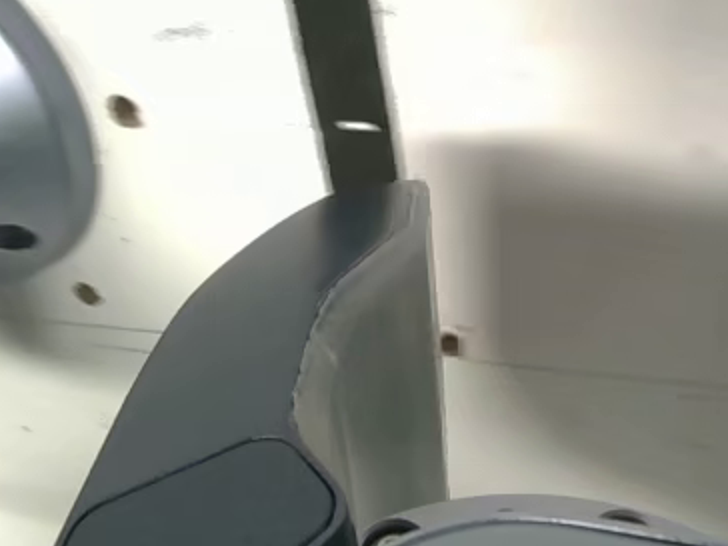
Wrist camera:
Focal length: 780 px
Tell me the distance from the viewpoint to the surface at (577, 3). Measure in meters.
0.15 meters.
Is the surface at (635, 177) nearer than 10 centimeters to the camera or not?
No.
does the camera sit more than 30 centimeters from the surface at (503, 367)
No.
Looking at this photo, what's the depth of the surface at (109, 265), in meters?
0.24 meters.
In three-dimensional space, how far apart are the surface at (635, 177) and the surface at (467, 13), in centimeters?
5 centimeters.
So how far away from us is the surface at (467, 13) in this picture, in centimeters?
16 centimeters.
